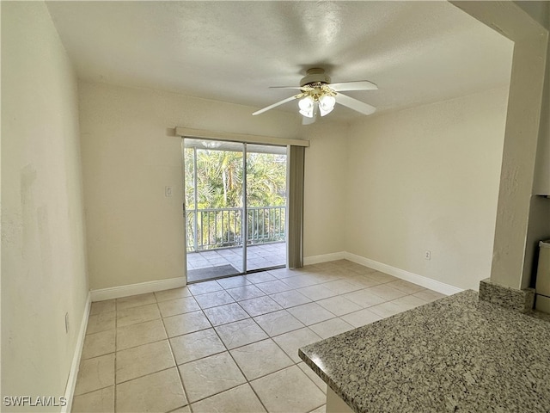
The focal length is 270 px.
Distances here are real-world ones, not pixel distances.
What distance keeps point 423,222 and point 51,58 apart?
3.95 metres

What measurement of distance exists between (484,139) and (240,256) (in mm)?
3954

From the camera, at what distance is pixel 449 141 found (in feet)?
10.4

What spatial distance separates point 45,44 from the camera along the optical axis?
151 cm

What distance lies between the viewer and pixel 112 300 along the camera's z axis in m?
2.98

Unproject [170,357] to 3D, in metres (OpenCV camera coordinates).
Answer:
(-0.80, 1.16, 2.05)

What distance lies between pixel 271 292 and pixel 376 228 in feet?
6.38

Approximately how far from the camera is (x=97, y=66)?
94.2 inches

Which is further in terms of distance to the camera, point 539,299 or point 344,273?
point 344,273

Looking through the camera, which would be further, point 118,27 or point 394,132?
point 394,132

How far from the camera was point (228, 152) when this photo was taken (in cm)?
512

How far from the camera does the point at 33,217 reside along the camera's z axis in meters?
1.18

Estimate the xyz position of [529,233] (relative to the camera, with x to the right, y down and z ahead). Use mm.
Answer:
(1077, 114, 1129)

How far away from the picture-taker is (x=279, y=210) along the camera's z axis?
607 cm

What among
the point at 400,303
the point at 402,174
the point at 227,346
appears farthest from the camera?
the point at 402,174

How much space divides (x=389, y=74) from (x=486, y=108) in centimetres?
126

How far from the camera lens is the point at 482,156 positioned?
2.89 meters

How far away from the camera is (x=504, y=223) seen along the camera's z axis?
118 cm

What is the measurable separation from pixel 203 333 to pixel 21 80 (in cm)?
213

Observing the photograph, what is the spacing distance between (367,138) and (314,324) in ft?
9.62

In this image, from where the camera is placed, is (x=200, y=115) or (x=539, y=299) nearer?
(x=539, y=299)

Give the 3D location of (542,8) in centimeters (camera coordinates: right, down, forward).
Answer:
(105, -78, 105)

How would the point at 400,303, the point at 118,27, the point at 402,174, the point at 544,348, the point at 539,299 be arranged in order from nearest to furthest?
the point at 544,348 → the point at 539,299 → the point at 118,27 → the point at 400,303 → the point at 402,174
